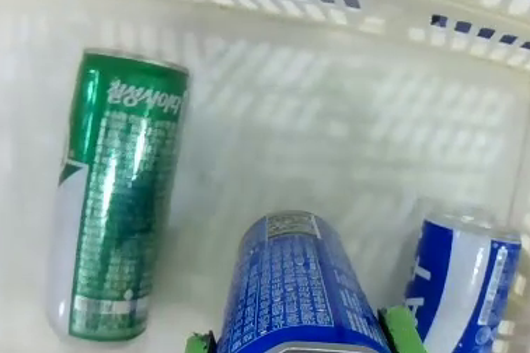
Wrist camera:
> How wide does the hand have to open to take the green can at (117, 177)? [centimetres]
5.0
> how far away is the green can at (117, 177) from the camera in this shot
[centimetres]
20.9
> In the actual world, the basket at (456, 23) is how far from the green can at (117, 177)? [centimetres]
15.9
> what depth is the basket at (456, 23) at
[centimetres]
20.1
